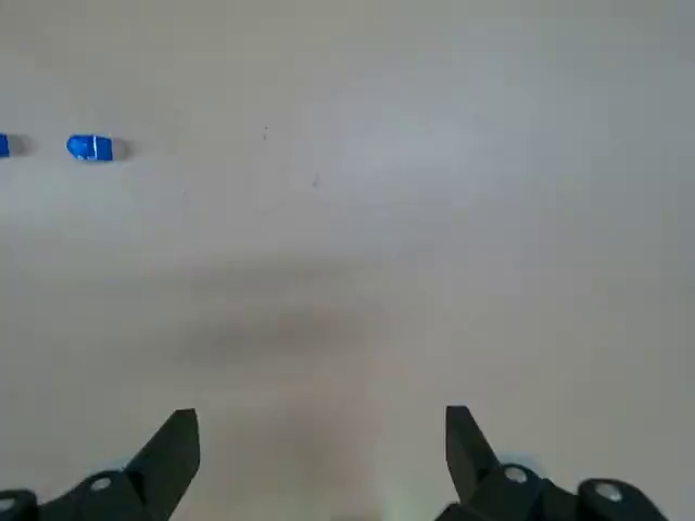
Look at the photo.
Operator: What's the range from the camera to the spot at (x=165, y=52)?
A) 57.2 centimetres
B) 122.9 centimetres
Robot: A
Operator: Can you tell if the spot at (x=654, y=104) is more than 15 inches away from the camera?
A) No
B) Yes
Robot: B
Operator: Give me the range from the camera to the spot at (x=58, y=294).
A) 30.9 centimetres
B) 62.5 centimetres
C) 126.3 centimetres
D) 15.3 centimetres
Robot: B
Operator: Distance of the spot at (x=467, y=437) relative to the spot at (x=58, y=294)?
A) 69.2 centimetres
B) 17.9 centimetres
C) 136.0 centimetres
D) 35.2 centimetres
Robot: A
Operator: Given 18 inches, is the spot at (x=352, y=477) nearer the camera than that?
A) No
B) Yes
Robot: A
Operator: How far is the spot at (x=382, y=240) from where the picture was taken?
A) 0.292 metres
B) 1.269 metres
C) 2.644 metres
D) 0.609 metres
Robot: D
